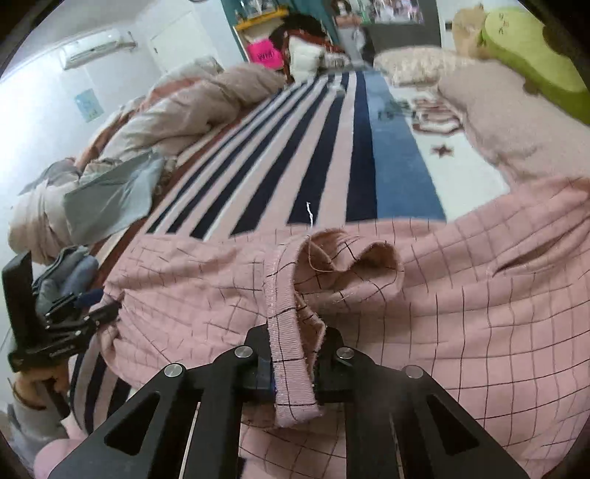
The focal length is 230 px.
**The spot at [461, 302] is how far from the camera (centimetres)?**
~9.5 cm

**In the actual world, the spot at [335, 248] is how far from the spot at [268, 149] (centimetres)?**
~35.5 cm

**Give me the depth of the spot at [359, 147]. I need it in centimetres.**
~29.9 cm

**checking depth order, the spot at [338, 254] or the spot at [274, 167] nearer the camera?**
the spot at [338, 254]

